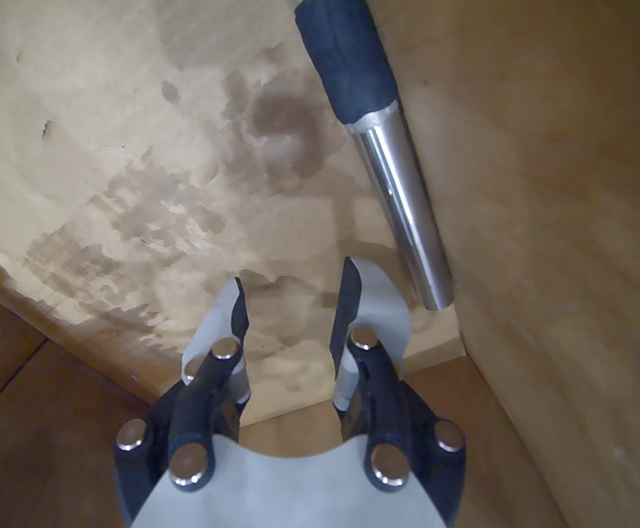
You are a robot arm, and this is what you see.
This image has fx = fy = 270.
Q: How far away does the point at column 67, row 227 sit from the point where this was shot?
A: 0.11 metres, roughly.
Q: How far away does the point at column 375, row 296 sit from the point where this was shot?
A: 0.10 metres, roughly.
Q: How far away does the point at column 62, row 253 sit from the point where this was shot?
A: 0.12 metres, roughly.
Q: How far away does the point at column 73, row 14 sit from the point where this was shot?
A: 0.07 metres, roughly.
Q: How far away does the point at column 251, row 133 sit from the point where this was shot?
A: 0.10 metres, roughly.
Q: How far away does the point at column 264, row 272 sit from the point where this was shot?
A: 0.14 metres, roughly.
